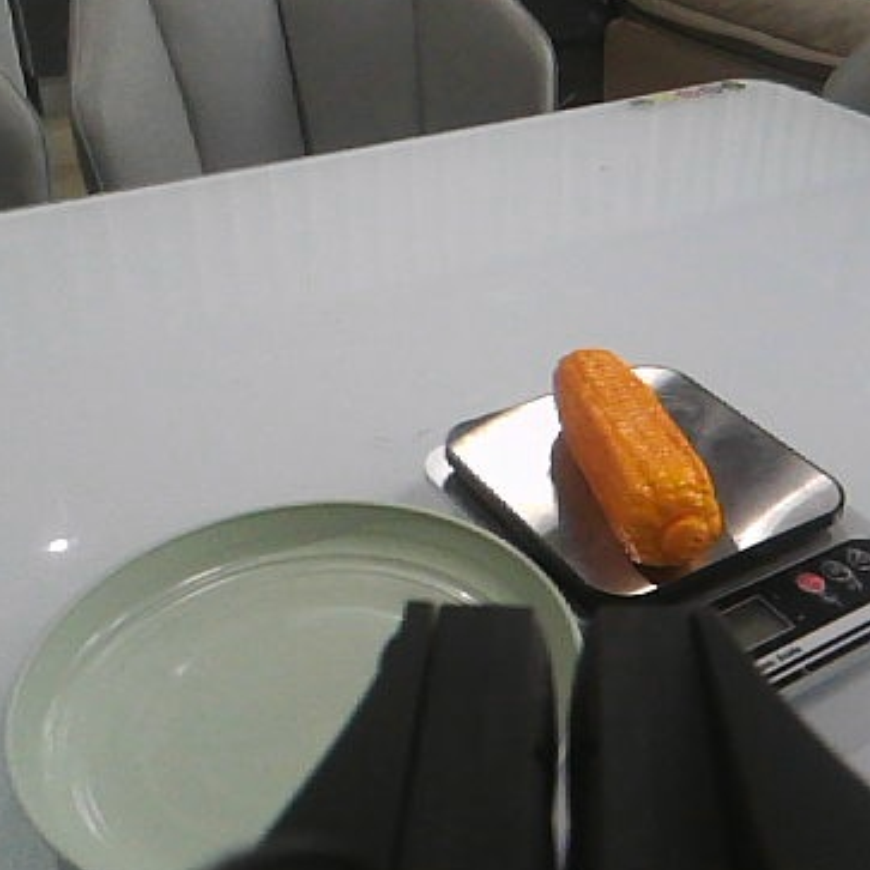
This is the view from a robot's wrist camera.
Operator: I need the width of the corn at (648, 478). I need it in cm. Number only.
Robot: 4.2
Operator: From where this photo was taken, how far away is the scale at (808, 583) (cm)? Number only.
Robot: 47.4
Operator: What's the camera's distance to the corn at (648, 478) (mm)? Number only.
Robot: 442
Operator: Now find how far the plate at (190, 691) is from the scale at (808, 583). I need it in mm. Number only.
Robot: 241
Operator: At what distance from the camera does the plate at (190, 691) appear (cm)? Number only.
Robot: 43.1
